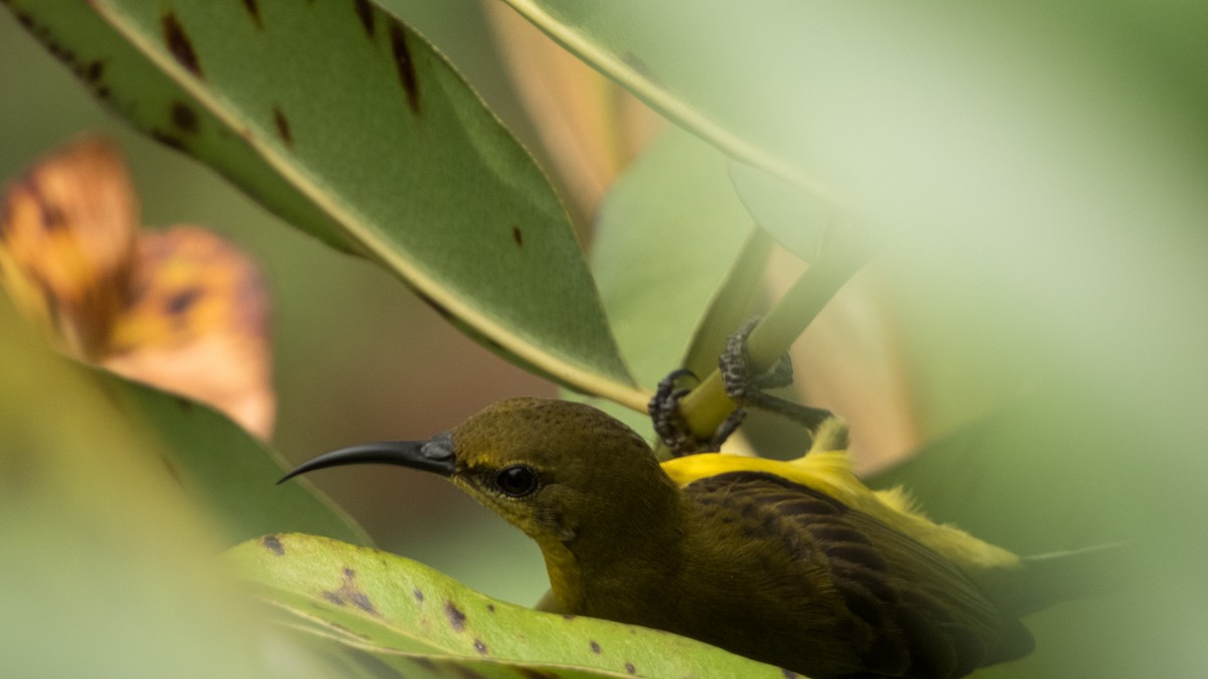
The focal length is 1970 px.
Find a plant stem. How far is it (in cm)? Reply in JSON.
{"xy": [779, 329], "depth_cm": 23.1}
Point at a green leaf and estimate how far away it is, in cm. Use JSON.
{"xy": [459, 617], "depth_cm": 18.2}
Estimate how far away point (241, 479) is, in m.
0.227
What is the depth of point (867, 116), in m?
0.146
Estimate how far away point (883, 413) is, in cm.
28.2
